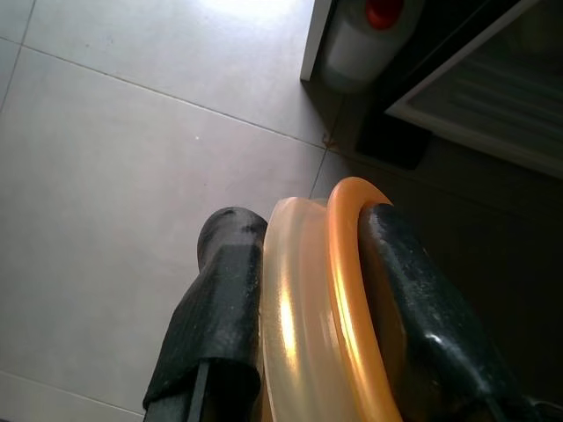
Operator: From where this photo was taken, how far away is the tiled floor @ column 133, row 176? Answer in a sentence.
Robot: The range from the camera to the tiled floor @ column 133, row 176 is 66.6 cm.
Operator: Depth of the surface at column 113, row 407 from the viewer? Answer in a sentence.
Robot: Judging by eye, the surface at column 113, row 407 is 68.2 cm from the camera.
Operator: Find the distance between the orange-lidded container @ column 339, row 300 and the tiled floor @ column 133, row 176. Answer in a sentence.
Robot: The distance from the orange-lidded container @ column 339, row 300 to the tiled floor @ column 133, row 176 is 67.6 cm.
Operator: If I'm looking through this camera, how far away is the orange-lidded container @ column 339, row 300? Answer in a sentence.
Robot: The orange-lidded container @ column 339, row 300 is at a depth of 6.5 cm.
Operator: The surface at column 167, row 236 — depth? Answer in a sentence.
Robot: In this image, the depth of the surface at column 167, row 236 is roughly 67.1 cm.
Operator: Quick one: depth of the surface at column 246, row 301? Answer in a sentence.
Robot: Seen from the camera, the surface at column 246, row 301 lies at a depth of 6.1 cm.
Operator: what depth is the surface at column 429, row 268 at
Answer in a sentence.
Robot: The surface at column 429, row 268 sits 6.5 cm from the camera.
